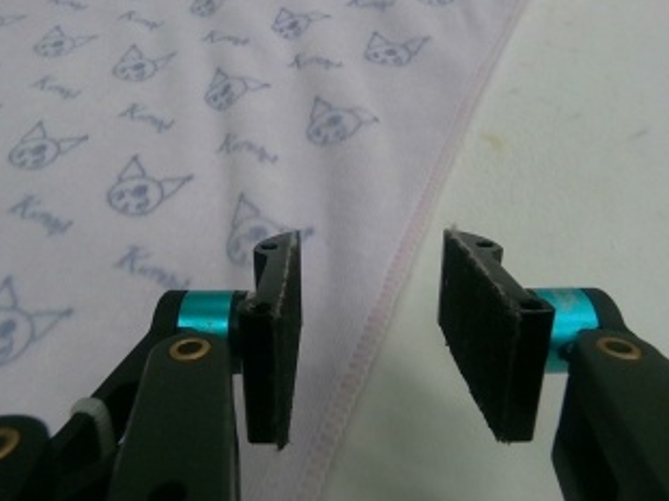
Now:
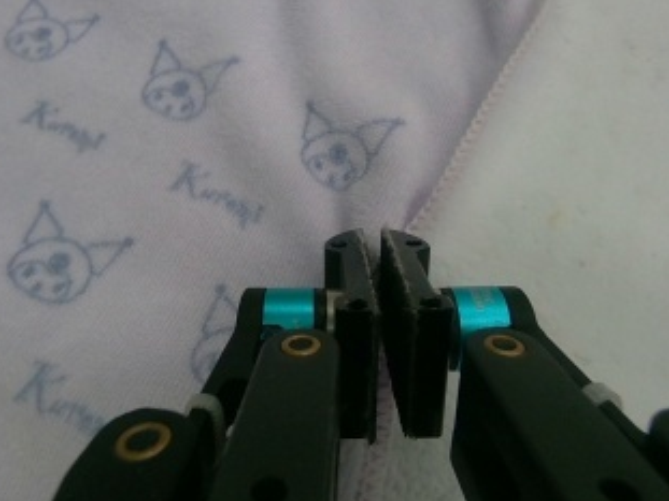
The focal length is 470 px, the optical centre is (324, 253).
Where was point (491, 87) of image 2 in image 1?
out of view
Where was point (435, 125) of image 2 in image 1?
out of view
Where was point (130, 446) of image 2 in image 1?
on the gripper
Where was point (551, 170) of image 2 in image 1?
out of view
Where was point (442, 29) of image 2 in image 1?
out of view
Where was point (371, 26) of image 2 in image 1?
out of view
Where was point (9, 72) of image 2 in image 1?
out of view
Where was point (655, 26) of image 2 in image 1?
out of view
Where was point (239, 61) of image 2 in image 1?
out of view
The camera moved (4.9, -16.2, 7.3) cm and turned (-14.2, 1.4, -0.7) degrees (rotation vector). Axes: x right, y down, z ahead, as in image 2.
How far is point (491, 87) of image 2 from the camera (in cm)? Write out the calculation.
Match in image 1: out of view, so can't triangulate
Depth by eye ≈ 13.7 cm
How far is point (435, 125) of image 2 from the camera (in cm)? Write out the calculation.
Match in image 1: out of view, so can't triangulate
Depth by eye ≈ 13.3 cm
